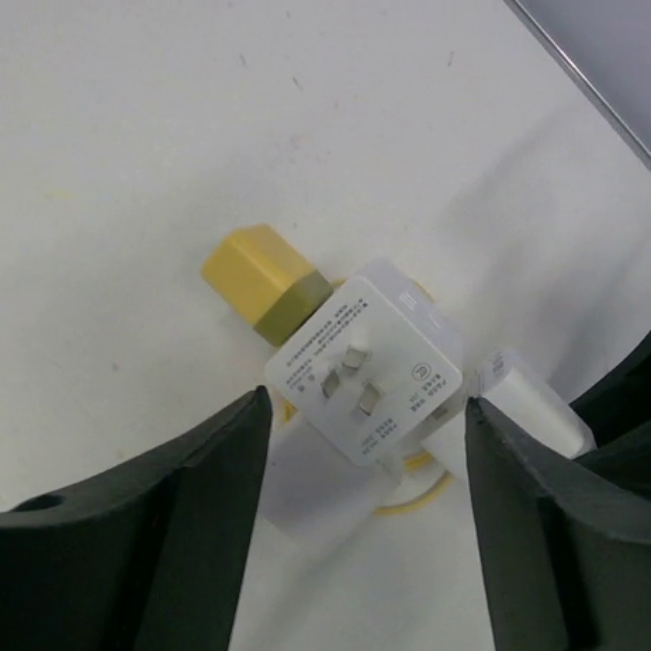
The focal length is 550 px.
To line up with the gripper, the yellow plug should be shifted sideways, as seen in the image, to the right.
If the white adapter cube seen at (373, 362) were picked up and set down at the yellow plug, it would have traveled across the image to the left.
